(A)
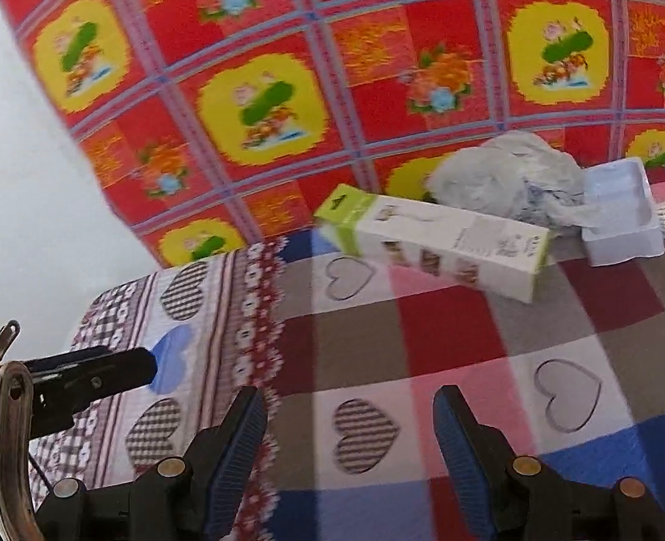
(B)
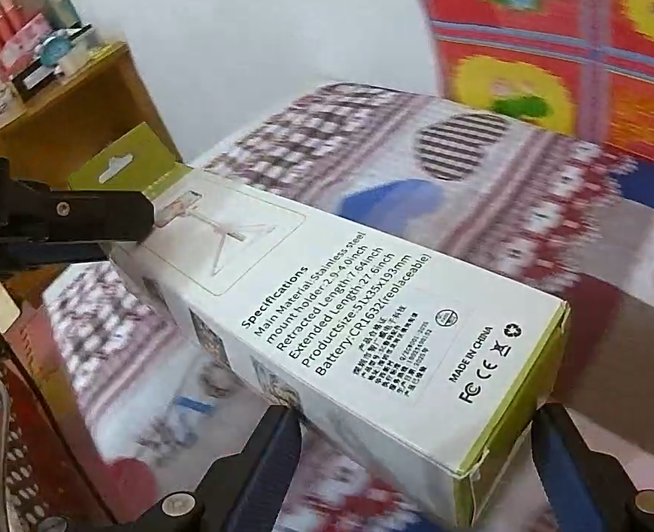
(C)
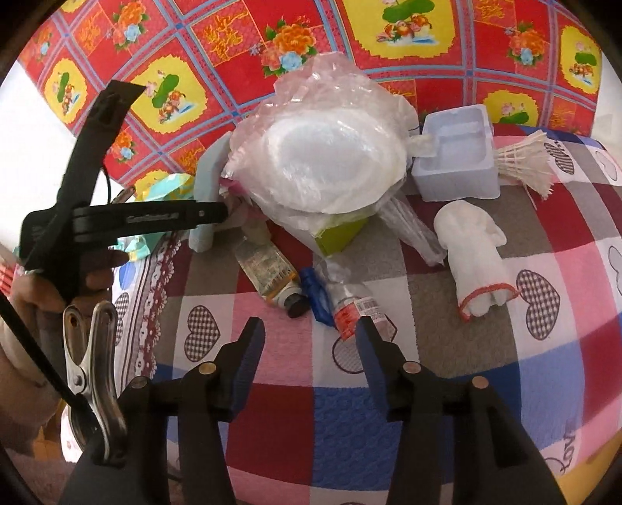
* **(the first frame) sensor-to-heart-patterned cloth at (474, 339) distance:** 27 centimetres.
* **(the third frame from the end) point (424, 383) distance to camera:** 26 centimetres.
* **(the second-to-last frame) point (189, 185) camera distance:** 18 centimetres.
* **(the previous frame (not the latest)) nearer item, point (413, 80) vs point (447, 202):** Point (447, 202).
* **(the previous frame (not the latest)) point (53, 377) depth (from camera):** 149 centimetres.
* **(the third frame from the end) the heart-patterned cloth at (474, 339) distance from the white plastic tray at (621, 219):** 18 centimetres.
